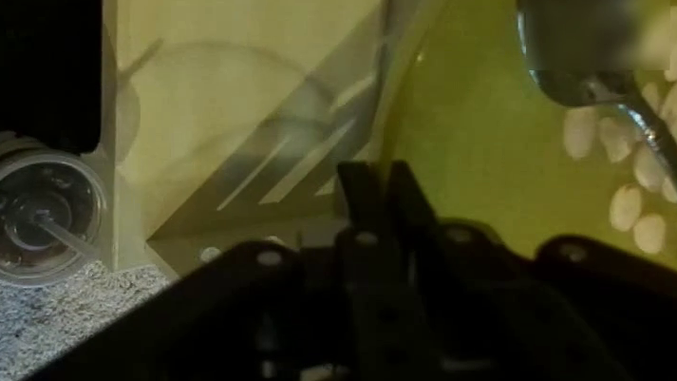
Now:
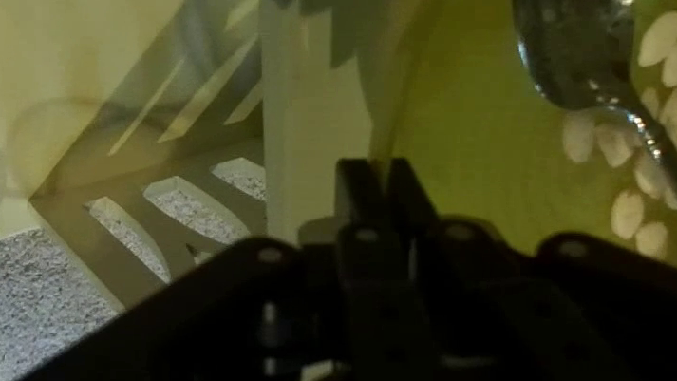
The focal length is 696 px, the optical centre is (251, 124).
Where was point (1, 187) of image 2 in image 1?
[127, 227]
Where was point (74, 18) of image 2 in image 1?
[210, 90]
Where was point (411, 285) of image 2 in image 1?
on the gripper
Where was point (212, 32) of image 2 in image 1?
[318, 115]
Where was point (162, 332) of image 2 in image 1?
on the gripper
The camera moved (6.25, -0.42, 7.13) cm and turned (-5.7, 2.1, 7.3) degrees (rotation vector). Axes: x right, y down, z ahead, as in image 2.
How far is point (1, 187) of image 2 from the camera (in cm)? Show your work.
Same point in image 1: (127, 227)
Lens distortion: small
Corrected for the turn = (127, 227) rotated by (5.7, -2.1, -7.3) degrees = (112, 174)
Disparity in x = 112 - 1 = 111 px
Pixels from centre = 112 - 251 = -139 px
Depth = (focal length * move right - pixels from centre * move ahead) / disparity = (696 * 6.25 - (-139) * 7.13) / 111 = (4350 - (-991.07)) / 111 = 5341.07 / 111 = 48.1 cm
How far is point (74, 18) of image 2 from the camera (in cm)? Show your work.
Same point in image 1: (210, 90)
Lens distortion: small
Corrected for the turn = (210, 90) rotated by (5.7, -2.1, -7.3) degrees = (175, 27)
Disparity in x = 175 - 74 = 101 px
Pixels from centre = 175 - 251 = -76 px
Depth = (focal length * move right - pixels from centre * move ahead) / disparity = (696 * 6.25 - (-76) * 7.13) / 101 = (4350 - (-541.88)) / 101 = 4891.88 / 101 = 48.4 cm
